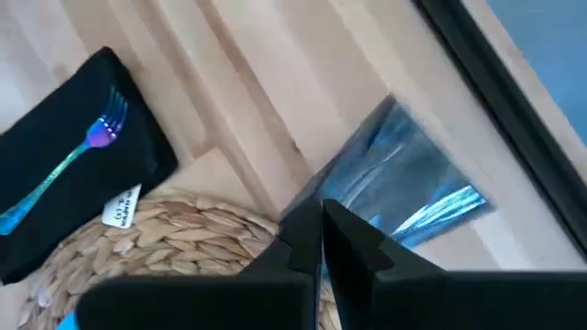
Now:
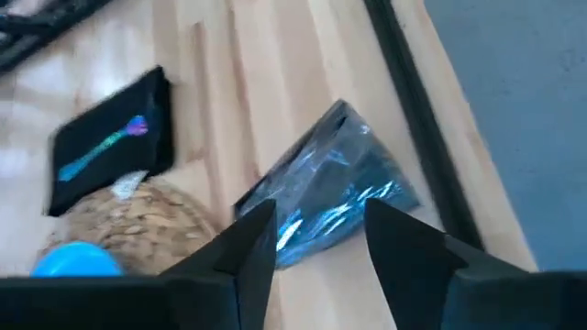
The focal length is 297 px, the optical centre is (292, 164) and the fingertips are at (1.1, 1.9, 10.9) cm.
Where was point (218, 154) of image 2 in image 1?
[236, 137]
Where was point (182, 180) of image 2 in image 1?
[199, 180]
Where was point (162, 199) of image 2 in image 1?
[184, 209]
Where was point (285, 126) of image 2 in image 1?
[313, 90]
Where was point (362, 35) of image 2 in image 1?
out of view
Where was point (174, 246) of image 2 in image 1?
[226, 254]
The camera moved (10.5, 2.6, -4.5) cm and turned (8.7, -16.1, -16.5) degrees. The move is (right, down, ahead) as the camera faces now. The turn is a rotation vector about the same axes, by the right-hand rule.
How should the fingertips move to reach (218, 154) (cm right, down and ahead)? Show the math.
In image 1: (236, 137)
Lens distortion: small
Corrected for the turn = (236, 137) rotated by (-8.7, 16.1, 16.5) degrees = (323, 179)
Parallax in x = 323 − 218 = 105 px
Pixels from centre = 323 − 292 = 31 px
Depth = (focal length × move right − pixels from centre × move ahead) ÷ parallax = (297 × 10.5 − 31 × (-4.5)) ÷ 105 = (3118.5 − (-139.5)) ÷ 105 = 3258 ÷ 105 = 31.0 cm
Right of the camera = (x − centre x) × depth ÷ focal length = (218 − 292) × 31.0 ÷ 297 = -7.7 cm
Down from the camera = (y − centre y) × depth ÷ focal length = (154 − 164) × 31.0 ÷ 297 = -1.0 cm
Offset = (right, down, depth) − fingertips = (-7.7, -1.0, 31.0) − (1.1, 1.9, 10.9) = (-8.8, -2.9, 20.1) cm
Between the fingers? no
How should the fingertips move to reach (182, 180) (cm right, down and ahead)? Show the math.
In image 1: (199, 180)
Lens distortion: small
Corrected for the turn = (199, 180) rotated by (-8.7, 16.1, 16.5) degrees = (277, 209)
Parallax in x = 277 − 182 = 95 px
Pixels from centre = 277 − 292 = -15 px
Depth = (focal length × move right − pixels from centre × move ahead) ÷ parallax = (297 × 10.5 − (-15) × (-4.5)) ÷ 95 = (3118.5 − 67.5) ÷ 95 = 3051 ÷ 95 = 32.1 cm
Right of the camera = (x − centre x) × depth ÷ focal length = (182 − 292) × 32.1 ÷ 297 = -11.9 cm
Down from the camera = (y − centre y) × depth ÷ focal length = (180 − 164) × 32.1 ÷ 297 = 1.7 cm
Offset = (right, down, depth) − fingertips = (-11.9, 1.7, 32.1) − (1.1, 1.9, 10.9) = (-13.0, -0.2, 21.2) cm
Between the fingers? no
